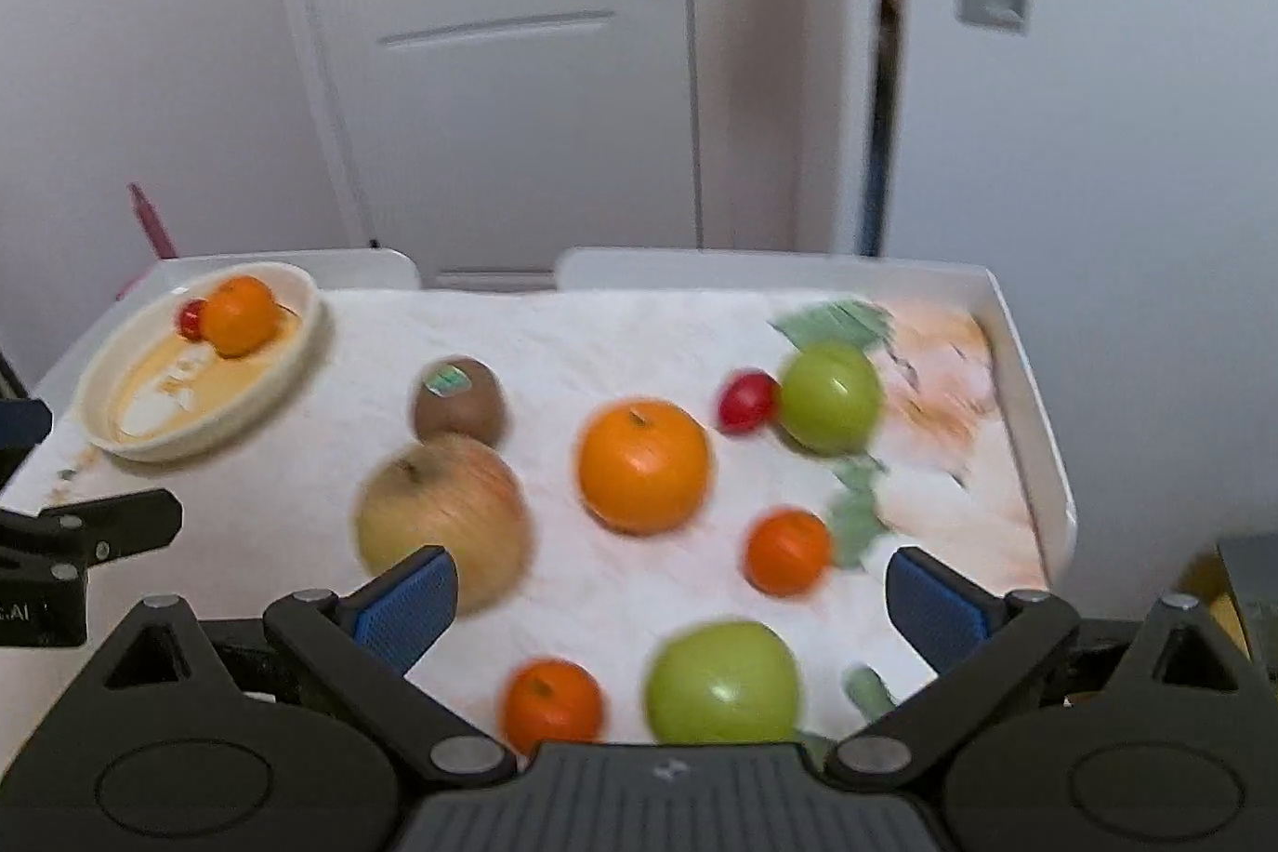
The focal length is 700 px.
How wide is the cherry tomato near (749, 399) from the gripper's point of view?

2.9 cm

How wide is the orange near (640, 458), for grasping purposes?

5.7 cm

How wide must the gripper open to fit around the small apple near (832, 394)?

4.9 cm

